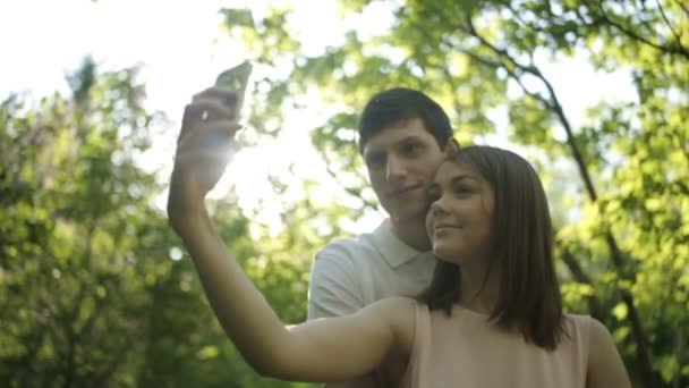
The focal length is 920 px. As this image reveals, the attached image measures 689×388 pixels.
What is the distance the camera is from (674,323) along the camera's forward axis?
497cm

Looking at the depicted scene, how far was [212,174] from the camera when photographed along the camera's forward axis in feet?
5.42

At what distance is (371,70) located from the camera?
5.83 meters

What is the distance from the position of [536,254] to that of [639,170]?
2671 millimetres

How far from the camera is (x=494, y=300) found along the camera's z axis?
7.72ft

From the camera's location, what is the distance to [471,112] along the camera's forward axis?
237 inches

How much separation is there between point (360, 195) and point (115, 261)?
628 cm

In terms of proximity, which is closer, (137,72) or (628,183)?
(628,183)

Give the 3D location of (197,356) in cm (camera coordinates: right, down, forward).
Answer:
(-208, 230, 1295)

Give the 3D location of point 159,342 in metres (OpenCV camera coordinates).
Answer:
(-2.47, 1.97, 12.20)

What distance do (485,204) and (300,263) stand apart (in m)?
5.43

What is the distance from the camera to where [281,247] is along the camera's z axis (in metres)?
7.61

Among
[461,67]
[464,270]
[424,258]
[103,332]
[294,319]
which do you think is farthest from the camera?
[103,332]

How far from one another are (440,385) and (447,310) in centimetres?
21

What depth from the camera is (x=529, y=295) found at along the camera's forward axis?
2328 millimetres

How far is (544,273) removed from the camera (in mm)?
2402

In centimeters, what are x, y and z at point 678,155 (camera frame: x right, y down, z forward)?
(182, -21, 498)

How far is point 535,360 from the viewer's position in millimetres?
2225

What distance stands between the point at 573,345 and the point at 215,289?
104 cm

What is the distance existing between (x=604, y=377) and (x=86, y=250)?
9.41m

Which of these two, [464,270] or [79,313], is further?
[79,313]

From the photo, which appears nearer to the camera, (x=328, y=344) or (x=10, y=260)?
(x=328, y=344)

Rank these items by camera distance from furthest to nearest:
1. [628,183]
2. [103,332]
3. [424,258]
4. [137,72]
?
[103,332]
[137,72]
[628,183]
[424,258]
